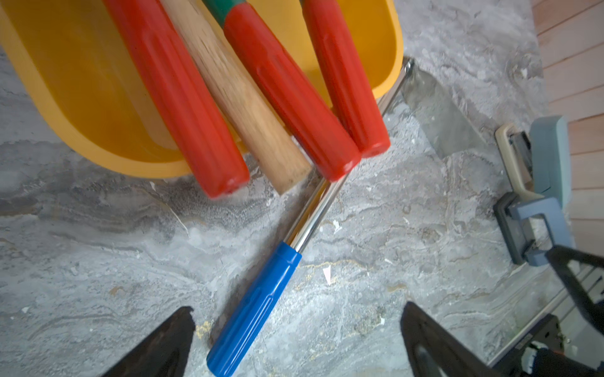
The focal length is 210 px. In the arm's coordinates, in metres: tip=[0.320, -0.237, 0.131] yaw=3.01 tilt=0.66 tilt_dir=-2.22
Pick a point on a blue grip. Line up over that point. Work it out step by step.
Blue grip: pixel (244, 325)
Going straight down, the gripper lands at: (253, 260)
Gap right in the picture: about -0.010 m
Gap up in the picture: about -0.044 m
Picture right, in the arm's axes = (cos(yaw), sin(yaw)) = (cos(3.01), sin(3.01)) = (-0.991, 0.131)
Picture up, in the arm's axes = (-sin(yaw), cos(yaw)) = (-0.131, -0.991)
Move = gap right * picture right + gap up * picture up = -0.010 * (-0.991, 0.131) + (-0.044) * (-0.131, -0.991) = (0.016, 0.042) m
New position = tip + move = (0.320, -0.237) + (0.016, 0.042) = (0.336, -0.195) m
Length of the move = sqrt(0.016^2 + 0.042^2) = 0.045 m
Already lined up (within 0.02 m)? 0.045 >= 0.02, so no
